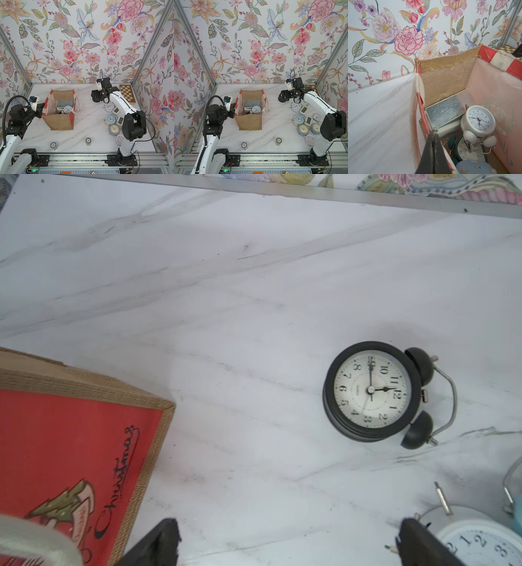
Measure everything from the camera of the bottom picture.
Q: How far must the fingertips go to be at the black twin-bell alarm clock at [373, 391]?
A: 0.157 meters.
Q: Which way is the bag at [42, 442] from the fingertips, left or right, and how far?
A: Left 0.178 meters.
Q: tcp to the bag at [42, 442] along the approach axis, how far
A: 0.084 meters.
